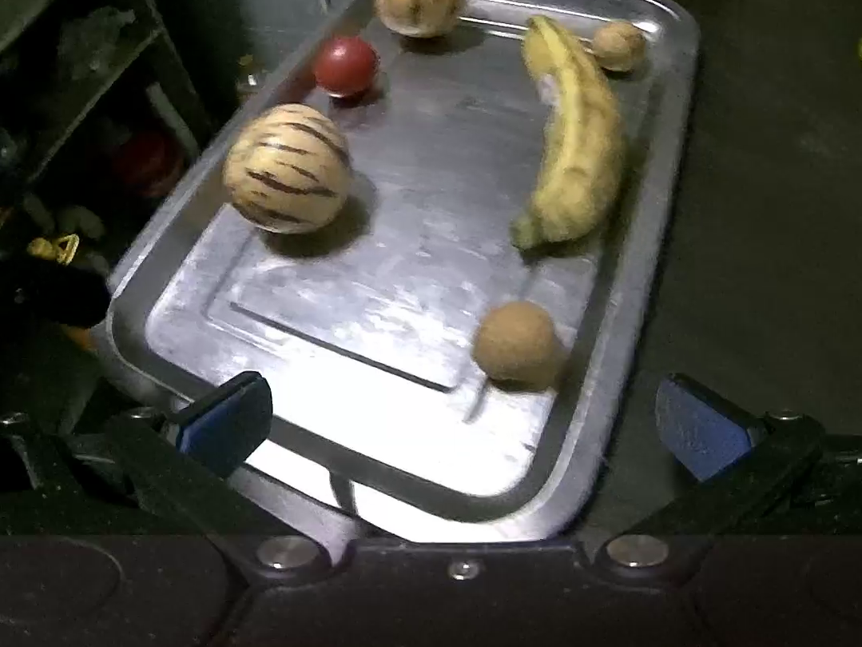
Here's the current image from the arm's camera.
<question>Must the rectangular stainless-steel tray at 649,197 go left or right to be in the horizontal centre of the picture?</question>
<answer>Left</answer>
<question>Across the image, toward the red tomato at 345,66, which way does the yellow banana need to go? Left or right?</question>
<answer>Left</answer>
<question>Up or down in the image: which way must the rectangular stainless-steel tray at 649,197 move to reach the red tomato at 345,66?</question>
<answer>Up</answer>
